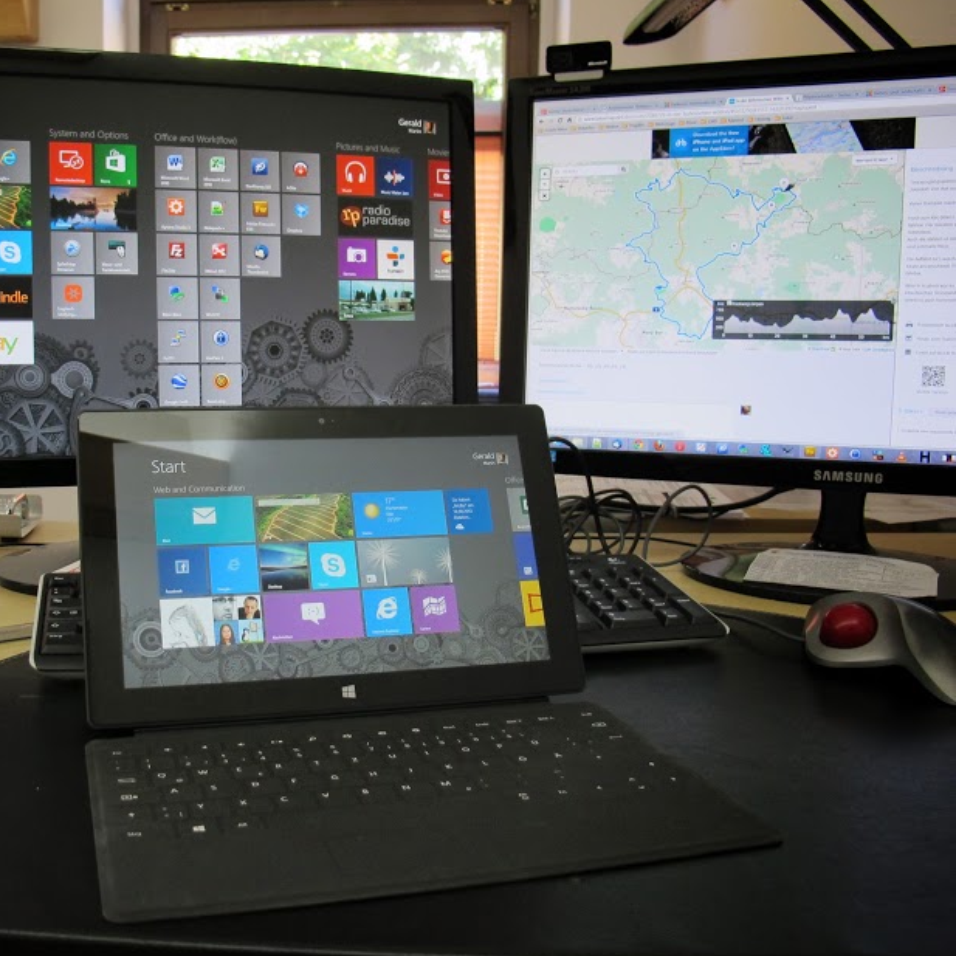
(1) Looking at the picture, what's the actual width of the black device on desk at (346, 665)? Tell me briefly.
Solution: 320 millimeters or so.
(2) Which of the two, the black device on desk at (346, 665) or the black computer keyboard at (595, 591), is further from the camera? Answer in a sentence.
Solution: The more distant is the black computer keyboard.
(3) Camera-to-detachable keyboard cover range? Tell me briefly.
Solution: Depth: 691 millimeters.
